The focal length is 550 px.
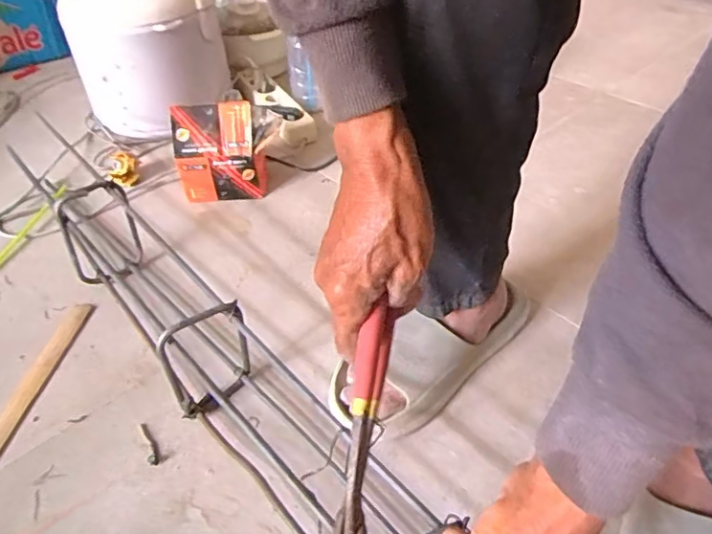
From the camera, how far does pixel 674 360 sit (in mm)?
207

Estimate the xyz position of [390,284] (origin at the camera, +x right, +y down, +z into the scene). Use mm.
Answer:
(22, 11, 340)

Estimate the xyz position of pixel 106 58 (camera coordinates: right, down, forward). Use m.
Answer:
(-0.411, -0.343, 0.909)

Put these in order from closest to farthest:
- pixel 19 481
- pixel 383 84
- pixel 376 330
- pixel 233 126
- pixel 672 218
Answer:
pixel 672 218 → pixel 383 84 → pixel 376 330 → pixel 19 481 → pixel 233 126

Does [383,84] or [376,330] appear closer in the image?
[383,84]

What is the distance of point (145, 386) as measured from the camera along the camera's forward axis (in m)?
0.62

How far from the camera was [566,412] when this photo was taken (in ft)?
0.83

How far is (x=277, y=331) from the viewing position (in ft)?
2.22

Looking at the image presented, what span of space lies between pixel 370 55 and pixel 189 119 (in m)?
0.58

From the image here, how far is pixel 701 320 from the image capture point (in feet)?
0.65

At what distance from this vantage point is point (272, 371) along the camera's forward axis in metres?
0.63

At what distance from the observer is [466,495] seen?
0.52 metres

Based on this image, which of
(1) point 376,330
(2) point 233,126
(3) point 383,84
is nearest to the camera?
(3) point 383,84

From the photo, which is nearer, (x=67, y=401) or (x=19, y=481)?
(x=19, y=481)

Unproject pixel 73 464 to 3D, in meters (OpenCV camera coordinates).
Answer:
(-0.282, 0.197, 0.554)

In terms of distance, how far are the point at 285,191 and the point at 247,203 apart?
0.204 feet

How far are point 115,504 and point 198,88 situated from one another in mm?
720

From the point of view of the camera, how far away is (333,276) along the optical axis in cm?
33.7

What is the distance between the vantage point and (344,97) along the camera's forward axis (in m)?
0.30

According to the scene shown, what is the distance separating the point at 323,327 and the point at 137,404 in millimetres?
223

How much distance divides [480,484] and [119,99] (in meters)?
0.84

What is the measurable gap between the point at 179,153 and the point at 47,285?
25.9 cm

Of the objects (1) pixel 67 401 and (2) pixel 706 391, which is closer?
(2) pixel 706 391
